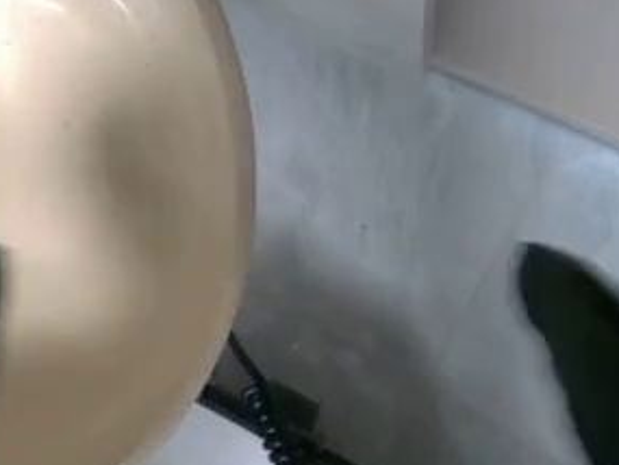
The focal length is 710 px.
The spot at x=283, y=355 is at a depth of 70.5 cm.
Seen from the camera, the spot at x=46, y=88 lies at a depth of 16.3 cm.
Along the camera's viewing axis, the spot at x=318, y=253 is 71.2 cm out.
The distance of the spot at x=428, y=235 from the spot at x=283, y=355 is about 18.2 cm.
